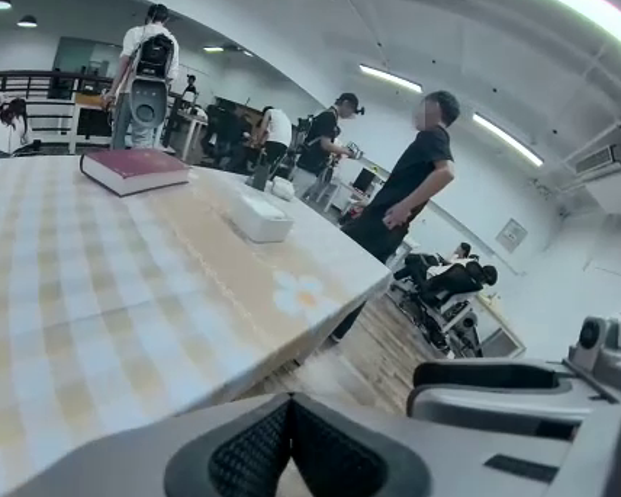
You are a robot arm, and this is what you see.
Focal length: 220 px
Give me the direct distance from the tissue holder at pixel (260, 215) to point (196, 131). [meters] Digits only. 3.769
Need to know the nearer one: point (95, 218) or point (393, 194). point (95, 218)
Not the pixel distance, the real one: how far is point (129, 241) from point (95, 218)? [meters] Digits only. 0.100
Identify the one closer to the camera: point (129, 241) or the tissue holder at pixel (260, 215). point (129, 241)
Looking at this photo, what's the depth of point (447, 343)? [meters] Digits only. 2.434
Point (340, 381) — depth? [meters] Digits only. 1.234
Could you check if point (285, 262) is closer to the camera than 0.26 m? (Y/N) N
